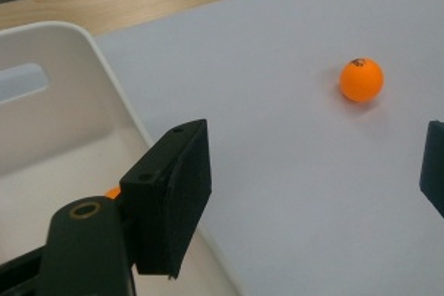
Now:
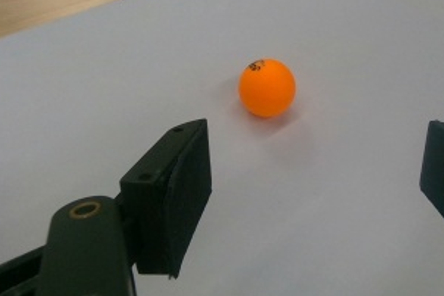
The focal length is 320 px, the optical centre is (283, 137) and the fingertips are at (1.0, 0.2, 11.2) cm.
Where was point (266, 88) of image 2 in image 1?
[363, 80]
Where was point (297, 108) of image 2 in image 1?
[382, 97]
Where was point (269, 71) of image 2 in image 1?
[368, 68]
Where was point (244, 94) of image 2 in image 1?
[344, 83]
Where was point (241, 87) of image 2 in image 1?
[343, 77]
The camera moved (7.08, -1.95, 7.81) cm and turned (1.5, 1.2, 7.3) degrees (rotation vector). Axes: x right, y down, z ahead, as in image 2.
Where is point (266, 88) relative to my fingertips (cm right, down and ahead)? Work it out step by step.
In image 1: (363, 80)
Lens distortion: small
With the camera's turn undone = (363, 80) rotated by (-1.5, -1.2, -7.3) degrees = (348, 80)
Shift in x = 348 − 266 = 82 px
Pixels from centre = 348 − 283 = 65 px
Depth = (focal length × move right − pixels from centre × move ahead) / shift = (320 × 7.08 − 65 × 7.81) / 82 = (2265.6 − 507.65) / 82 = 1757.95 / 82 = 21.4 cm
Right of the camera = (x − centre x) × depth / focal length = (266 − 283) × 21.4 / 320 = -1.1 cm
Down from the camera = (y − centre y) × depth / focal length = (88 − 137) × 21.4 / 320 = -3.3 cm
Offset = (right, down, depth) − fingertips = (-1.1, -3.3, 21.4) − (1.0, 0.2, 11.2) = (-2.1, -3.5, 10.2) cm
Would closing now pinch that exact spot? no
